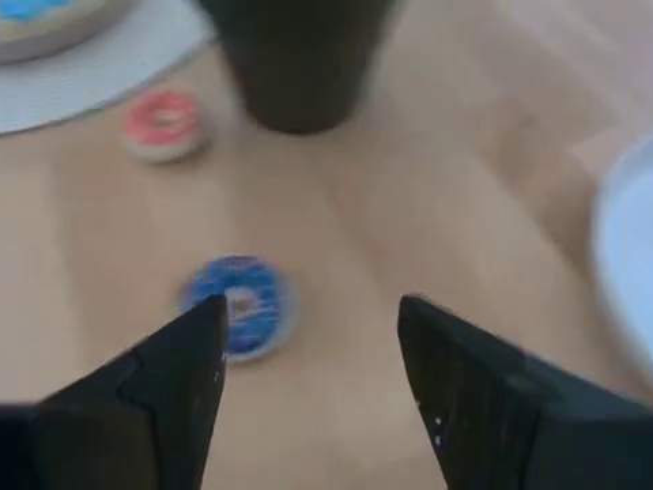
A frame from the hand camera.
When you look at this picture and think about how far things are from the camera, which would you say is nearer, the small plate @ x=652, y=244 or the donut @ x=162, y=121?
The small plate.
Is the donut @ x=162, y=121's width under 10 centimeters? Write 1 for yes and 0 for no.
1
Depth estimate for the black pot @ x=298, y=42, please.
20.8 centimeters.
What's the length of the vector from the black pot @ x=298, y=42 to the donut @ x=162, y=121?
10.3 centimeters.
